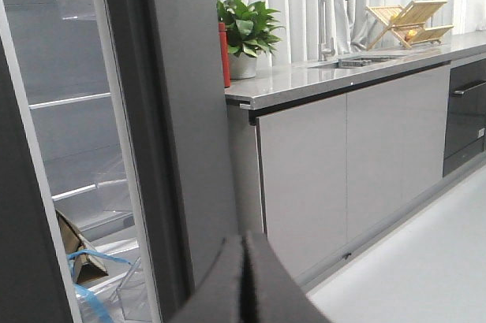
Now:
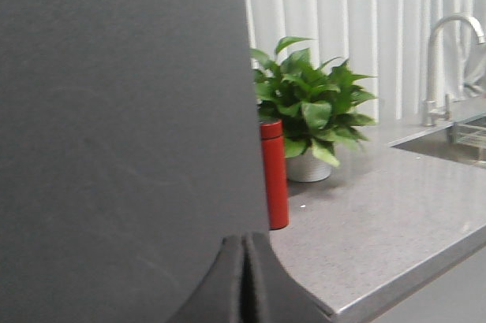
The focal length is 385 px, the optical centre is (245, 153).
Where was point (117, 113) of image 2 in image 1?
out of view
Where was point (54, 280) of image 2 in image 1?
out of view
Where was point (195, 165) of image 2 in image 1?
out of view
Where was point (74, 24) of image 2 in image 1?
out of view
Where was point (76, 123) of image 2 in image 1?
out of view
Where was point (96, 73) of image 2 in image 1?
out of view
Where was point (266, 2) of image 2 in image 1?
out of view
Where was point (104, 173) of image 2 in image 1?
out of view
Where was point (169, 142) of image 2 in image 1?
out of view
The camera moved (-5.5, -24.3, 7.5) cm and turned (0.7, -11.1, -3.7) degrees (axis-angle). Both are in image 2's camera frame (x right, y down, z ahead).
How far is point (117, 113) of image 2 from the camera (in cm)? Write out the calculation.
Match in image 1: out of view, so can't triangulate
Depth ≈ 30.1 cm
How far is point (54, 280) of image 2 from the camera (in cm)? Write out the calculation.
Match in image 1: out of view, so can't triangulate
Depth ≈ 29.0 cm
